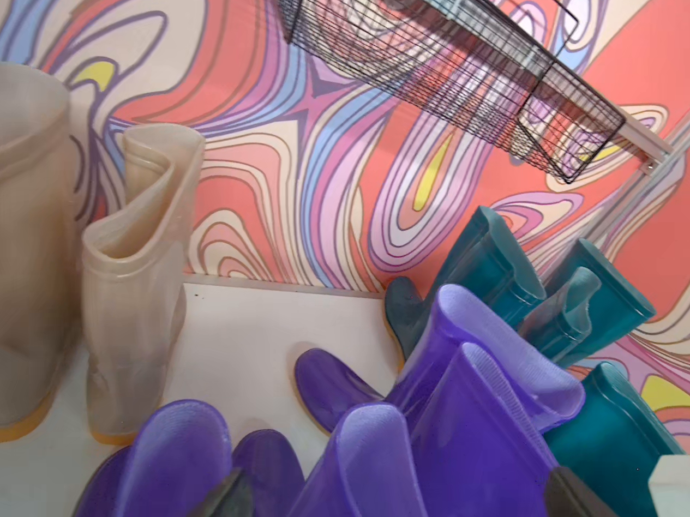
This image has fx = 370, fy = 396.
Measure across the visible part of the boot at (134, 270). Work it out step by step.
Actual size ≈ 27.9 cm
Edge pixels: (114, 444), (151, 124)
Size in the image = sqrt((151 - 114)^2 + (444 - 124)^2) = 322 px
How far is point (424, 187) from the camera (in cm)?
62.8
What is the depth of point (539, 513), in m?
0.246
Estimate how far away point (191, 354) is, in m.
0.465
